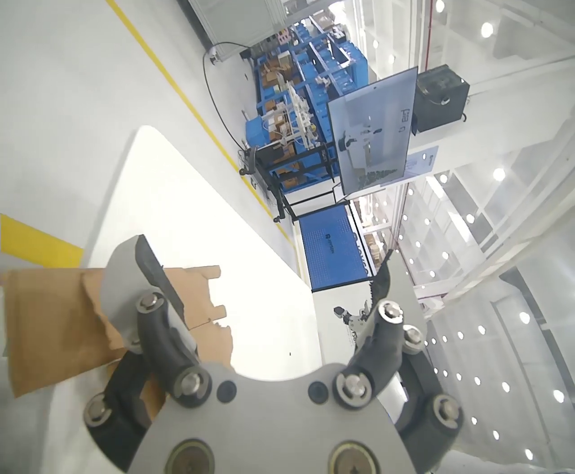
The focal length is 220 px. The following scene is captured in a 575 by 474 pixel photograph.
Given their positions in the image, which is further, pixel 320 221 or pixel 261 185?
pixel 320 221

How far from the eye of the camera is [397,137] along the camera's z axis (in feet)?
7.478

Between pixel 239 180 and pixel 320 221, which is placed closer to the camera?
pixel 239 180

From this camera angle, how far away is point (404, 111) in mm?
2020

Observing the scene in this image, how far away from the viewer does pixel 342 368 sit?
2.45 inches

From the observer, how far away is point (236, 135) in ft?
8.392

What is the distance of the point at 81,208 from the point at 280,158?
221.4 cm

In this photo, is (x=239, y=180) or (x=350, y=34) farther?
(x=350, y=34)

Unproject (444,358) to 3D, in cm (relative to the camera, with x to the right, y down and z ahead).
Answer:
(522.4, 361.4, 628.8)

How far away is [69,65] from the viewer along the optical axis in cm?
78.6

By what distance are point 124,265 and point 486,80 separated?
4920mm

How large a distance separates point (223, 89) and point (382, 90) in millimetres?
1842

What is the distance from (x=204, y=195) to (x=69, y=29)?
1237 mm

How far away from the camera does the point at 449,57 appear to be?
3.474m

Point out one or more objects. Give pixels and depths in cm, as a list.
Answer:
- carton (49,324): 13.2 cm

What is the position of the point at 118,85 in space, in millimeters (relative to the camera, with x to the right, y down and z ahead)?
(-795, -791, 1026)

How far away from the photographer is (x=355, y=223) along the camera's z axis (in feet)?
12.653

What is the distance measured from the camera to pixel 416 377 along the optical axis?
0.232 feet
